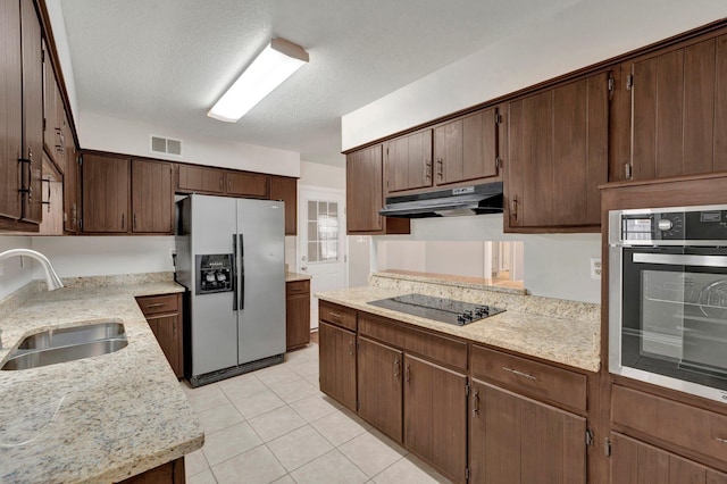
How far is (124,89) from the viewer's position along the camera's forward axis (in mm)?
2619

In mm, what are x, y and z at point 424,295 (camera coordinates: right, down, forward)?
(499, 443, 2703)

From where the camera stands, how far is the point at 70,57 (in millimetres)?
2143

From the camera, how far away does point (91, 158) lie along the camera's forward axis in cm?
313

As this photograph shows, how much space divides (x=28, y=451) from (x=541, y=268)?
241 centimetres

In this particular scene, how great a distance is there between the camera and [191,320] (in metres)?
3.21

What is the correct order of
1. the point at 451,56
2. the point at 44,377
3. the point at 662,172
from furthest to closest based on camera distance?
the point at 451,56 → the point at 662,172 → the point at 44,377

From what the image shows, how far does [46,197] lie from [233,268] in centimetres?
162

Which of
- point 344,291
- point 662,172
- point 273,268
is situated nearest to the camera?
point 662,172

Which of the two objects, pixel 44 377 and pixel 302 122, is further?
pixel 302 122

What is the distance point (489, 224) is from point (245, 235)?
240 cm

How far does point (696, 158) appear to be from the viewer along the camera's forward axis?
4.49ft

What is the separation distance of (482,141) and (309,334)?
318 centimetres

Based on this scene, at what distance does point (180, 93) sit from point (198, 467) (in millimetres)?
2748

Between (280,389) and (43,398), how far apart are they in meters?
2.26

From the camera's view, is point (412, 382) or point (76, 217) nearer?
point (412, 382)

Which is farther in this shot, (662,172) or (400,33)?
(400,33)

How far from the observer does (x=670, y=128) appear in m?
1.43

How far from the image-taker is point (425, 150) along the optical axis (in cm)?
251

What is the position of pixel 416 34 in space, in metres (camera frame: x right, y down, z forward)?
(0.32, -1.25, 1.98)

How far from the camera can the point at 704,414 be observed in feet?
3.68

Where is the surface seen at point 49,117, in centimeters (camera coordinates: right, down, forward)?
(-138, -55, 145)

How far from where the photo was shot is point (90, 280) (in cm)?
334
